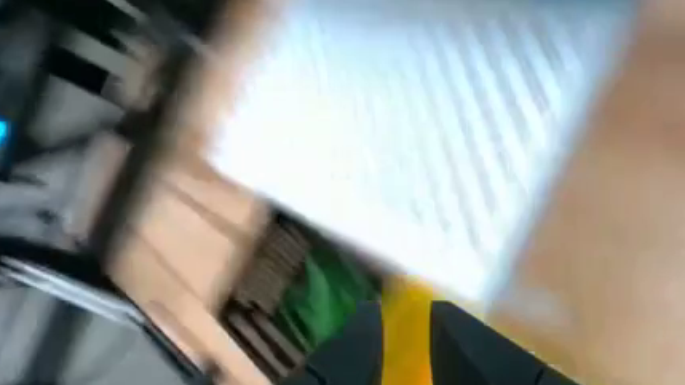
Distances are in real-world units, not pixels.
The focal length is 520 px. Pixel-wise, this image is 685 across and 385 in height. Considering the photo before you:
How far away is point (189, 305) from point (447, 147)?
39.9cm

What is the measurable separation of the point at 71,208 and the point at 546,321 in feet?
2.188

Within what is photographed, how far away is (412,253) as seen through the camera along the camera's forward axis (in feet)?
0.776

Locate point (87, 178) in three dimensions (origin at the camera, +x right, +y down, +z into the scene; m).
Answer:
(-0.358, -0.019, 0.740)

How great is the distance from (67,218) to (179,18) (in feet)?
1.056

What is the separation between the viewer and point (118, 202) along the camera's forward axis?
676mm

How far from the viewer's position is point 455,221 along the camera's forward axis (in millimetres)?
227

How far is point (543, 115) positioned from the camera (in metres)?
0.216

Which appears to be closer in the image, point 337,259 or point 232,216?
point 337,259

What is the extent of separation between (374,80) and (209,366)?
339mm

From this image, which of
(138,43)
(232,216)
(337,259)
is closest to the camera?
(337,259)

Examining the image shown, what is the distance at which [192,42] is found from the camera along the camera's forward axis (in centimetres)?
66.9

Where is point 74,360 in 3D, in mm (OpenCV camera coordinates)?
(-344, 215, 658)

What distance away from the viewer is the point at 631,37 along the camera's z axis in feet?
1.136

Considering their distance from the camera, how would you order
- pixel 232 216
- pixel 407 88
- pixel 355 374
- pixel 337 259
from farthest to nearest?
1. pixel 232 216
2. pixel 337 259
3. pixel 407 88
4. pixel 355 374

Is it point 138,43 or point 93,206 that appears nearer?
point 93,206

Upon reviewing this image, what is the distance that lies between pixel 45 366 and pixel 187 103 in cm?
38.8

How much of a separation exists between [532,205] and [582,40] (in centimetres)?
7.1

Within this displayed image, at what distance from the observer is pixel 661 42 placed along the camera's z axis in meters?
0.333

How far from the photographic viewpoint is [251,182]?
32.5 cm

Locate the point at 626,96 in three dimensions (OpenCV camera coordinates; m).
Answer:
(0.184, -0.062, 0.335)

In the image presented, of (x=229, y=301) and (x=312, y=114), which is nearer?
(x=312, y=114)

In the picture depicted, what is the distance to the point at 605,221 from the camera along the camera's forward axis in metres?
0.319
